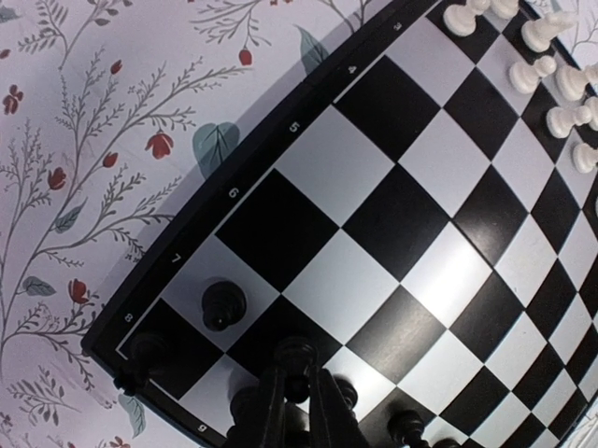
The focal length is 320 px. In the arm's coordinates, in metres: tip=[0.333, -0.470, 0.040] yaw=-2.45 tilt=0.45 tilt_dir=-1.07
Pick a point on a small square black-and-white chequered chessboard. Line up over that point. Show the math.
Small square black-and-white chequered chessboard: pixel (418, 235)
Going straight down, the gripper lands at: (294, 366)
Error right in the picture ≈ 0.048 m
Error up in the picture ≈ 0.045 m
Picture right, in the arm's axes = (cos(yaw), sin(yaw)) = (cos(-2.45), sin(-2.45)) = (-0.770, -0.638)
Picture up, in the arm's axes = (-sin(yaw), cos(yaw)) = (0.638, -0.770)
Move = error right × picture right + error up × picture up = 0.048 × (-0.770, -0.638) + 0.045 × (0.638, -0.770) = (-0.008, -0.065) m
New position = tip + move = (0.333, -0.470) + (-0.008, -0.065) = (0.325, -0.535) m
Distance to move = √((-0.008)² + (-0.065)²) = 0.065 m
Lined up already (within 0.02 m)? 0.065 ≥ 0.02, so no
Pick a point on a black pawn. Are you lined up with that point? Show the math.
Black pawn: pixel (222, 302)
Going straight down, the gripper lands at: (294, 366)
Error right in the picture ≈ -0.024 m
Error up in the picture ≈ 0.025 m
Picture right, in the arm's axes = (cos(yaw), sin(yaw)) = (cos(-2.45), sin(-2.45)) = (-0.770, -0.638)
Picture up, in the arm's axes = (-sin(yaw), cos(yaw)) = (0.638, -0.770)
Move = error right × picture right + error up × picture up = -0.024 × (-0.770, -0.638) + 0.025 × (0.638, -0.770) = (0.034, -0.004) m
New position = tip + move = (0.333, -0.470) + (0.034, -0.004) = (0.367, -0.474) m
Distance to move = √(0.034² + (-0.004)²) = 0.034 m
Lined up (within 0.02 m)? 0.034 ≥ 0.02, so no
